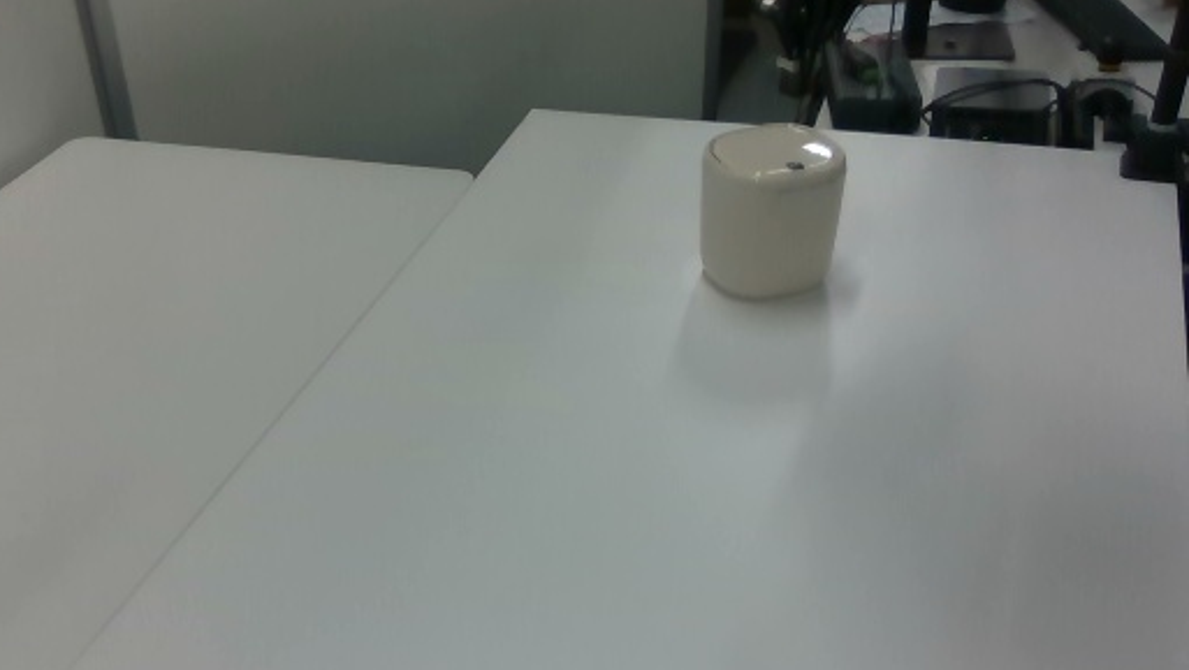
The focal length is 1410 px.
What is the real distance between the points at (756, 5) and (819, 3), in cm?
5.4
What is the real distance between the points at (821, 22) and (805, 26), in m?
0.022
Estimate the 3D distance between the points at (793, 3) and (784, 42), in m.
0.030
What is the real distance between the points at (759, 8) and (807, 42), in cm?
6.5
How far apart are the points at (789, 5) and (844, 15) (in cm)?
6.8
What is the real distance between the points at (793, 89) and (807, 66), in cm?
2.2
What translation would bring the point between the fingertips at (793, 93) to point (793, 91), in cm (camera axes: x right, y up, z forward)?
-0.3, -0.2, -1.3
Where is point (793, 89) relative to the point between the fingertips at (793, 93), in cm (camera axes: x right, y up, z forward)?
-0.4, 0.0, -1.5
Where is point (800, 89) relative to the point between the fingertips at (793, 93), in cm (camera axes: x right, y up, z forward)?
0.2, 0.0, -1.5
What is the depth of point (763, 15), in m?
1.118
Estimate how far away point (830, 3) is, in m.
1.145
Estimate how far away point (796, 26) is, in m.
1.154
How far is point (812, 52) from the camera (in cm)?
118.0
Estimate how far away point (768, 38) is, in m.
1.154
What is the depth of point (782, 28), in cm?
112.6
